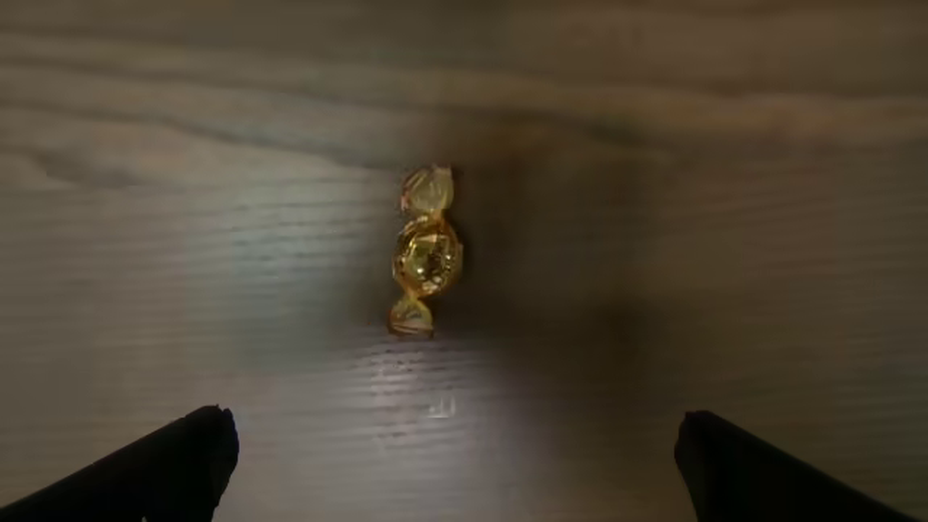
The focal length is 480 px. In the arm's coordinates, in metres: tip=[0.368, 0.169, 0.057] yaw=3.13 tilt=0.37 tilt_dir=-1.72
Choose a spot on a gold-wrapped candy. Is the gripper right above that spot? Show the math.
Gold-wrapped candy: at (425, 260)
Going straight down, the gripper lands at: (453, 324)
Error right in the image ≈ -0.010 m
Error up in the image ≈ 0.024 m
Image right, in the arm's axes = (cos(yaw), sin(yaw)) = (cos(3.13), sin(3.13)) = (-1.000, 0.012)
Image up, in the arm's axes = (-sin(yaw), cos(yaw)) = (-0.012, -1.000)
Move = error right × image right + error up × image up = -0.010 × (-1.000, 0.012) + 0.024 × (-0.012, -1.000) = (0.010, -0.024) m
Target = tip + move = (0.368, 0.169) + (0.010, -0.024) = (0.378, 0.145) m
Distance to move = √(0.010² + (-0.024)²) = 0.026 m
Lined up (within 0.02 m)? 0.026 ≥ 0.02, so no
